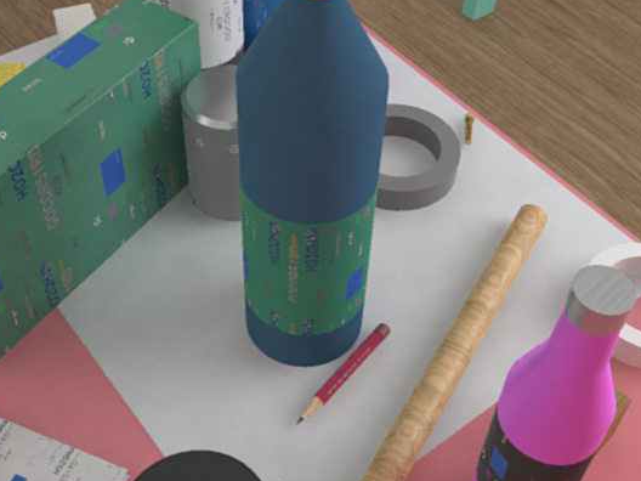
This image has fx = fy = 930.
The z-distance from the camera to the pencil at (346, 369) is 0.665 m.
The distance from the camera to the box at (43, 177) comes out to 0.621 m.
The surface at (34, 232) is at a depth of 0.640 m.
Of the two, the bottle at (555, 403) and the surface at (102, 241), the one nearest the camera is the bottle at (555, 403).
